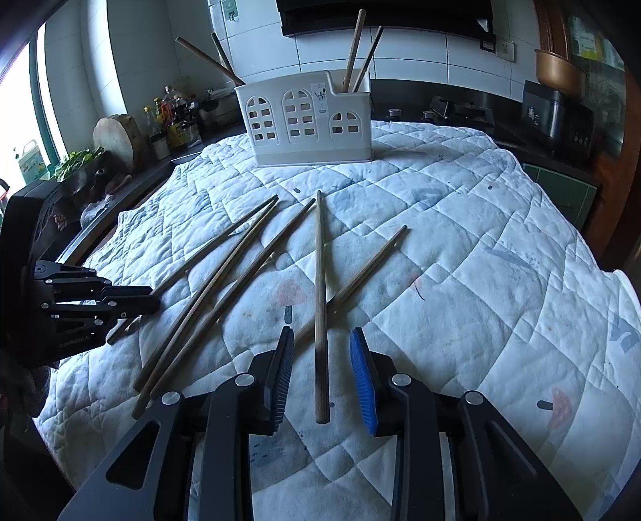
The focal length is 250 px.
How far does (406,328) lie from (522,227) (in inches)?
7.53

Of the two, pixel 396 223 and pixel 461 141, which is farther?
pixel 461 141

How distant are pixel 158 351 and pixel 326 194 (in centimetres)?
23.3

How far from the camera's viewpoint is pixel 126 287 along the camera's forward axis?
6.70 inches

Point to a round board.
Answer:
(116, 140)

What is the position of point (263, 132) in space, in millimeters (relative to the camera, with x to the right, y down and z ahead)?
(-85, -214, 326)

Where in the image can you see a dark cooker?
(557, 116)

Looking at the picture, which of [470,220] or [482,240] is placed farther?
[470,220]

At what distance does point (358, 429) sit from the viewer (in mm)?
108

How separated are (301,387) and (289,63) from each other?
1.231 meters

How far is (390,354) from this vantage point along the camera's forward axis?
0.447 feet

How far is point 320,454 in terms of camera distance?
10.1cm

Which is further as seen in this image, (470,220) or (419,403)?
(470,220)

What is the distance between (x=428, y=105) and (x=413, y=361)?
1120mm

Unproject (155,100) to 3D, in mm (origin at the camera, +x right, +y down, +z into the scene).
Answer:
(-714, -751, 695)

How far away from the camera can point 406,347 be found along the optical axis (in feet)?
0.451

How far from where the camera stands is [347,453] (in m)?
0.100

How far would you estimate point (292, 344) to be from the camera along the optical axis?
0.376ft

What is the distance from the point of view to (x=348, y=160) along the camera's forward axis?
1.100 feet
